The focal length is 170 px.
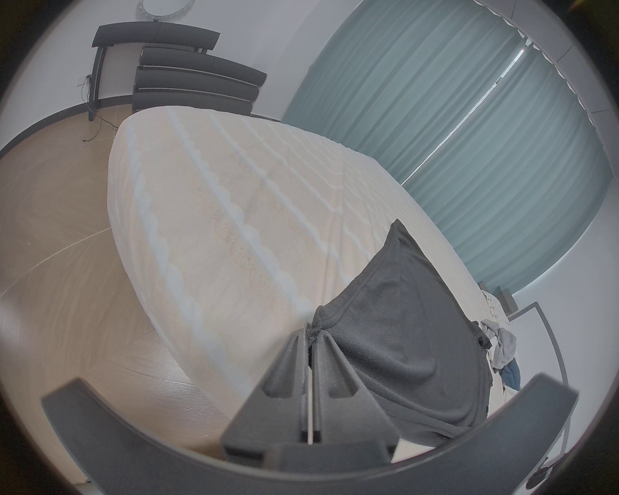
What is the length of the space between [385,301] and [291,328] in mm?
132

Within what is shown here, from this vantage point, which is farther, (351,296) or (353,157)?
(353,157)

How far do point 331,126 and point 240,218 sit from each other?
1948mm

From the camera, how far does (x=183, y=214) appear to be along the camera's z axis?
0.130 metres

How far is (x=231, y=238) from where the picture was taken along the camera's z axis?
0.143 meters

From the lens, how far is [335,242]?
21.9 cm

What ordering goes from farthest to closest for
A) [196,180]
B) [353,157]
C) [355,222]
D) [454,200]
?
[454,200], [353,157], [355,222], [196,180]

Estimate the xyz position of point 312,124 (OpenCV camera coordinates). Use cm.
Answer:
(5.0, -145.1, 170.5)

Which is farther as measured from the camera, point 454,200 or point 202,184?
point 454,200

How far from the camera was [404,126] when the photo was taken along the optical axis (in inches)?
46.41

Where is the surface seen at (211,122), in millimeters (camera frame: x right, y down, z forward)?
(-180, -233, 238)

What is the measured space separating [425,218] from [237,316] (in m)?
1.160

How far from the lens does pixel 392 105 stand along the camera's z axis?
45.48 inches

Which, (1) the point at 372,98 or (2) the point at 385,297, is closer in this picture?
(2) the point at 385,297

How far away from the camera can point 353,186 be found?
42.4 centimetres

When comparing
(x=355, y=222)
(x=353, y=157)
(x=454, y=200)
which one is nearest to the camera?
(x=355, y=222)

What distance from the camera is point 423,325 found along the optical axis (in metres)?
0.216

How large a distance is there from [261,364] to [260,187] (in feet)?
0.634

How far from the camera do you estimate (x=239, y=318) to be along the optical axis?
112 mm

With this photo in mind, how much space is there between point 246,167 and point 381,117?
67.74 inches

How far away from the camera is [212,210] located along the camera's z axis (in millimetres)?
148

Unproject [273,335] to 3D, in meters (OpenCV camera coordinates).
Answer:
(-0.027, 0.067, 0.116)

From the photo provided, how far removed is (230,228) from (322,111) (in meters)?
2.097
